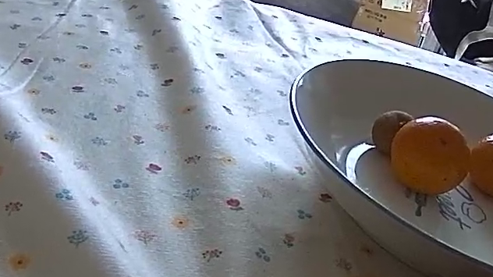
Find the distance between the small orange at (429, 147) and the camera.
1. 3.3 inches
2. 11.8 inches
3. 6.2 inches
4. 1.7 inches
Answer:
2
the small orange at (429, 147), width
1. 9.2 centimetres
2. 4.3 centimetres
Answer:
2
